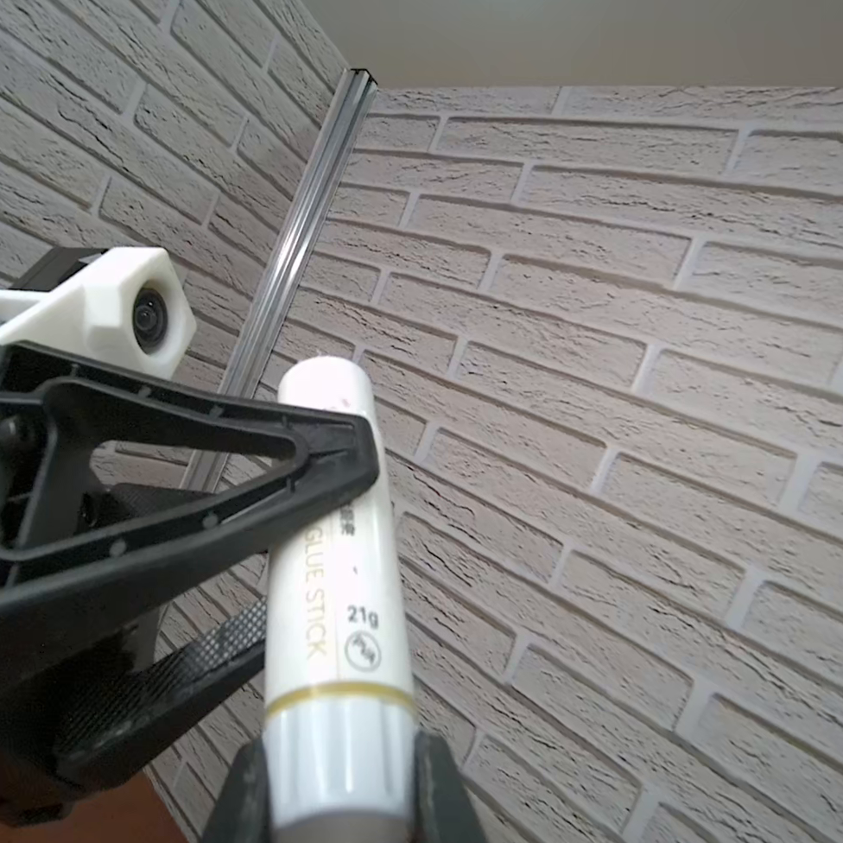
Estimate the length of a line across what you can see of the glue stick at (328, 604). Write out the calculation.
Real span ≈ 2.3 cm
Endpoints: (267, 603), (401, 607)
Span in the image = √((401 − 267)² + (607 − 603)²) = 134 px
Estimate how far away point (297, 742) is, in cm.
8.4
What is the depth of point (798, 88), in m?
0.52
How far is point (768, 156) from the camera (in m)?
0.53
